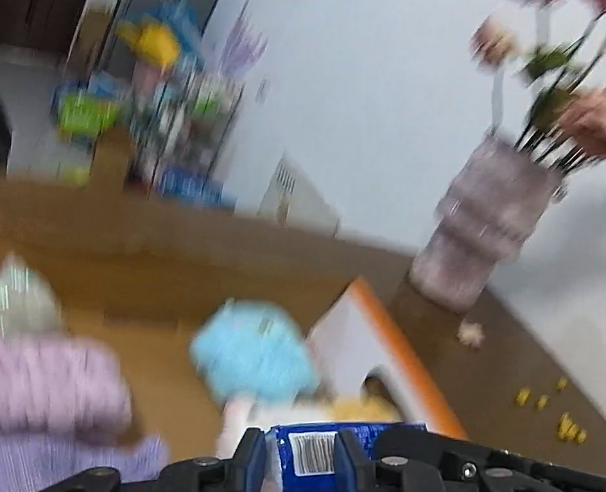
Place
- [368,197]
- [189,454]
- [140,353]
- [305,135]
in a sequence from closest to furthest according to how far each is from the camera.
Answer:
[189,454], [140,353], [368,197], [305,135]

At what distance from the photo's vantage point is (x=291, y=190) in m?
1.506

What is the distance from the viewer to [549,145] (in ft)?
1.778

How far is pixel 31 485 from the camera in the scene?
0.158 metres

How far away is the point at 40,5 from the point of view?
11.419ft

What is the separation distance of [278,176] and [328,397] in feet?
4.216

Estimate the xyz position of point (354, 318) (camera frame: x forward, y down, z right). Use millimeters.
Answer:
(384, 58, 42)

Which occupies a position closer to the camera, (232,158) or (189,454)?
(189,454)

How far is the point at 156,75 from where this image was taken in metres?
2.296

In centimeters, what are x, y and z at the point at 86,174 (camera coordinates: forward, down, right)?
(210.8, -37.1, -102.0)

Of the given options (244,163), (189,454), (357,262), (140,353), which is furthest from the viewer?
(244,163)

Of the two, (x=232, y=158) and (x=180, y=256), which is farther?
(x=232, y=158)

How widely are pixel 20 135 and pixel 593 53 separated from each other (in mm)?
2653

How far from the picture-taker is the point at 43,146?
2.300 meters

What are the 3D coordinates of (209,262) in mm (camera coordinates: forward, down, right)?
(339, 11, -67)

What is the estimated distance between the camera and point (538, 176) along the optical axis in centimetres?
55.6

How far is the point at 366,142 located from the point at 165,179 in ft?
3.220

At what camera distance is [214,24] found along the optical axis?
8.421 feet

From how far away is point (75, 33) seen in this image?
3707 millimetres

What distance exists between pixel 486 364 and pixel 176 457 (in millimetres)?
421

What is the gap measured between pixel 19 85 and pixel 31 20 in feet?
3.442

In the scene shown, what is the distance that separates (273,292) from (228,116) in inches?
69.28

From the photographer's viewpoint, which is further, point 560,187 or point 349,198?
point 349,198
